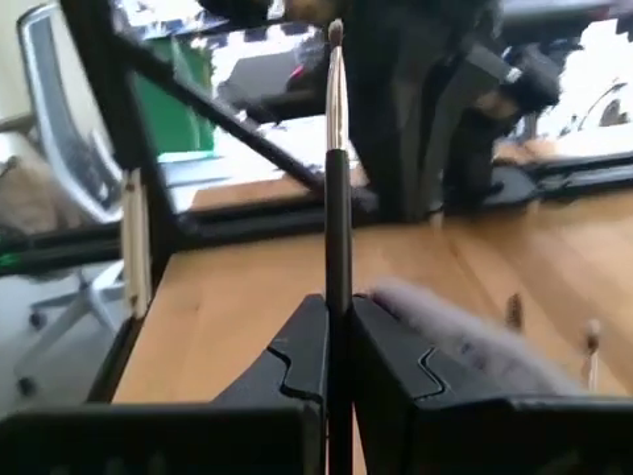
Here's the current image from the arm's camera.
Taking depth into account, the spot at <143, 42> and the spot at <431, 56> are twelve inches apart.
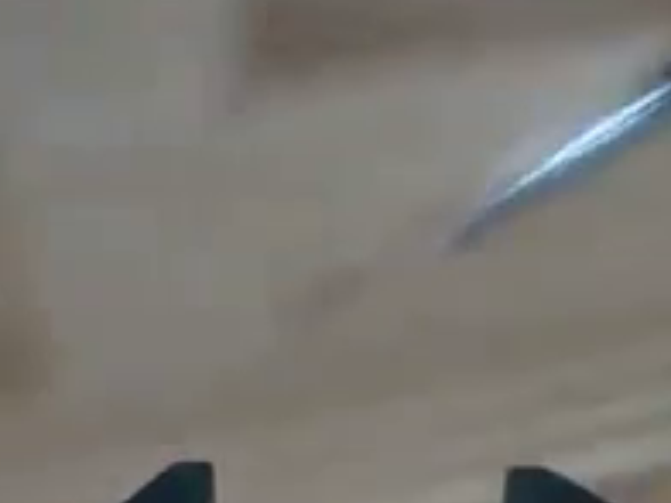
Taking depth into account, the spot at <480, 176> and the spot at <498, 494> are three inches apart.
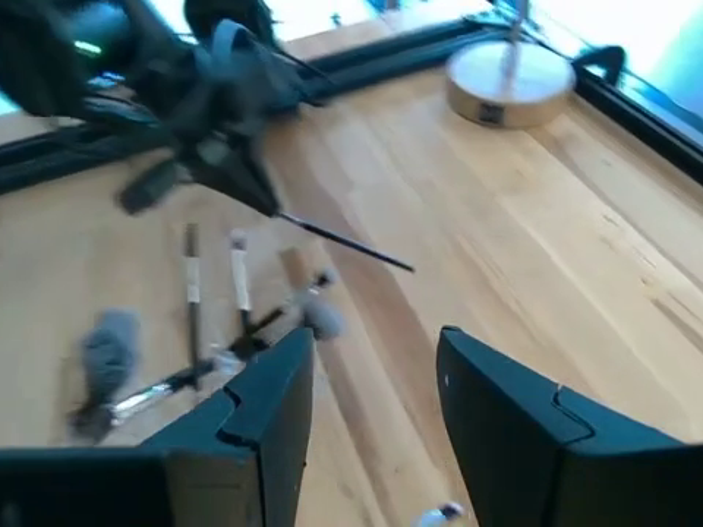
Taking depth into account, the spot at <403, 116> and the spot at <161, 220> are twelve inches apart.
